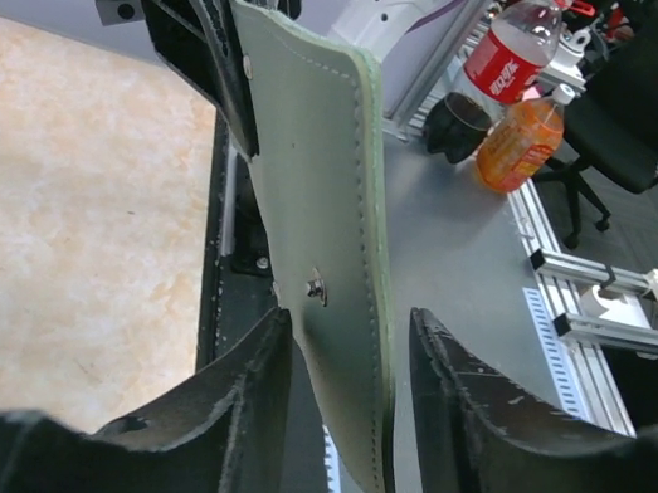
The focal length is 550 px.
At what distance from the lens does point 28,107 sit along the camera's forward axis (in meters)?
0.647

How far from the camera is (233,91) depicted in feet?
0.523

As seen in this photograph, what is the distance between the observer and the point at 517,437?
0.068 metres

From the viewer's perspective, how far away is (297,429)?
538 mm

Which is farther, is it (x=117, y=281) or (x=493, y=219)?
(x=493, y=219)

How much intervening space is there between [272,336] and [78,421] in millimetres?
418

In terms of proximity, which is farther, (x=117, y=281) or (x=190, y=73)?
(x=117, y=281)

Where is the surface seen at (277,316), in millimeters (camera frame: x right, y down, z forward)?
(-13, 17, 136)

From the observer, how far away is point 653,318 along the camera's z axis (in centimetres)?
92.6

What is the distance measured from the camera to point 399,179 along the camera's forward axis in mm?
869

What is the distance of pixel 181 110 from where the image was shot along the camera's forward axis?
75.6cm

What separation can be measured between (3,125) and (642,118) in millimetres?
2660

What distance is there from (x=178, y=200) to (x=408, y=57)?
452mm

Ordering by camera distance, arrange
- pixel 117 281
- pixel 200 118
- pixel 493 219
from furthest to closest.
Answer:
pixel 493 219, pixel 200 118, pixel 117 281

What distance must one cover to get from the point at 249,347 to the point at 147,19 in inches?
5.67

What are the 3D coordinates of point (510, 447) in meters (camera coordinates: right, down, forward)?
(0.020, 0.022, 0.059)

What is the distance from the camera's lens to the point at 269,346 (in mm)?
114

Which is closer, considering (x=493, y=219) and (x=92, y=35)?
(x=92, y=35)

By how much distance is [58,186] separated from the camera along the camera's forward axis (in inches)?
23.57

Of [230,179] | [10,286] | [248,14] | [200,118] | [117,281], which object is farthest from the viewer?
[200,118]

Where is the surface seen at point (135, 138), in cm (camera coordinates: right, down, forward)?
(-24.1, -13.4, 68.6)

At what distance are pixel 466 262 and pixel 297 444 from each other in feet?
1.336

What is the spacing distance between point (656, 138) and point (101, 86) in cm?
256.4
